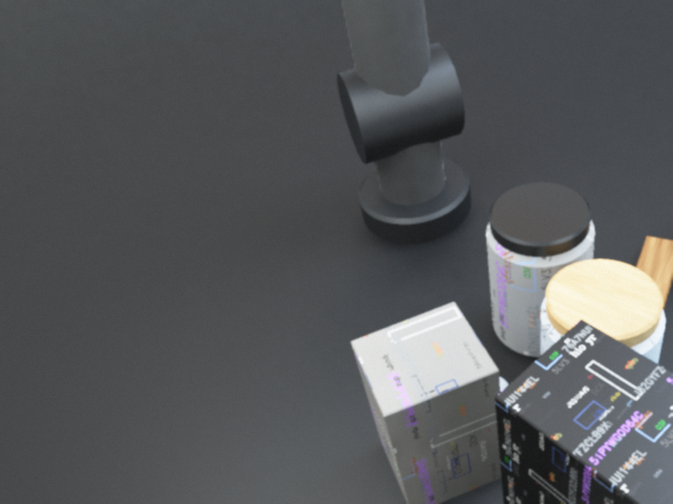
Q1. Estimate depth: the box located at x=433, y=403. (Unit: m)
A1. about 0.404 metres

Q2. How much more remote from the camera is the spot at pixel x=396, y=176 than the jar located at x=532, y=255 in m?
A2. about 0.185 metres

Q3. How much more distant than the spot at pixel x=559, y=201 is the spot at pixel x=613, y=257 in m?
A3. about 0.124 metres

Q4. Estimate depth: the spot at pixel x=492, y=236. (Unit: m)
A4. about 0.509 metres

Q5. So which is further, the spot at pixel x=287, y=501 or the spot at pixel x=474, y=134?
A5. the spot at pixel x=474, y=134

